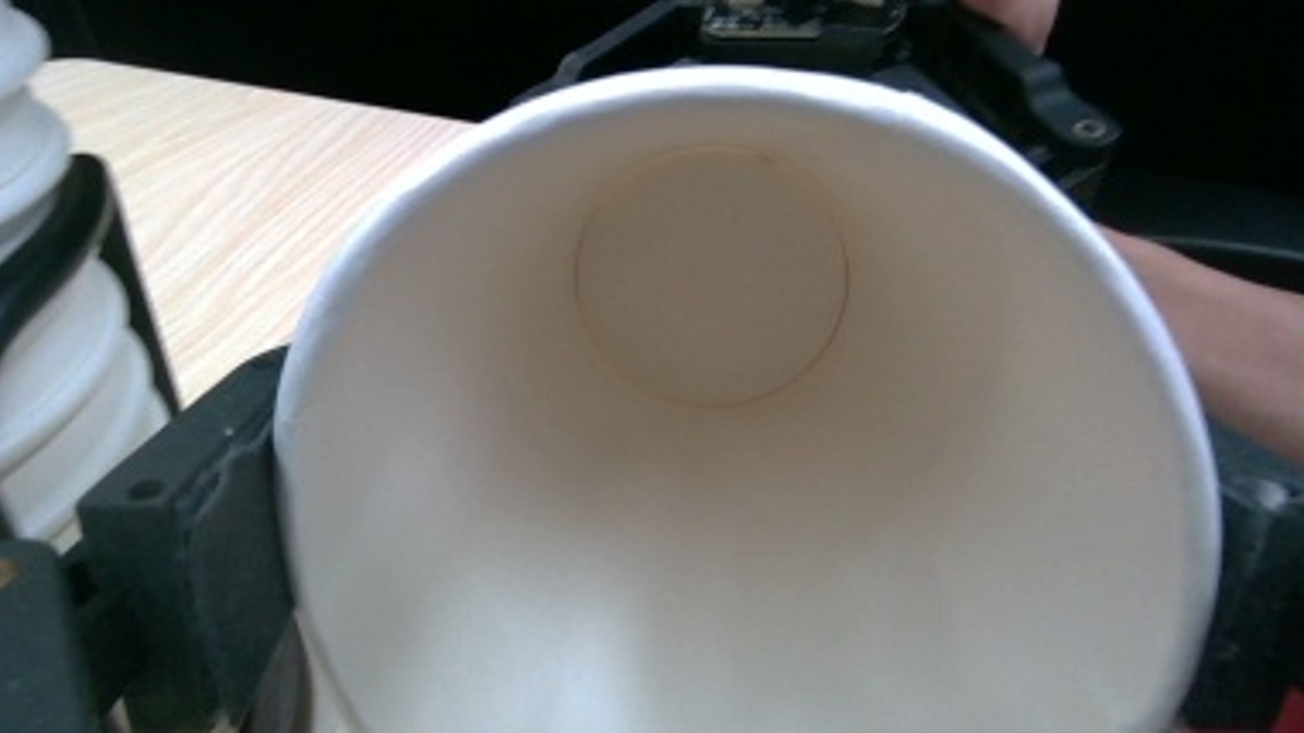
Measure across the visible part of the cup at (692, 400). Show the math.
Actual span ≈ 7.8 cm
Edge pixels: (278, 400), (1192, 400)
Span in pixels = 1192 - 278 = 914 px
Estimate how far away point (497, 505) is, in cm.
9.5
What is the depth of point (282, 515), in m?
0.07
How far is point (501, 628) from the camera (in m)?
0.09
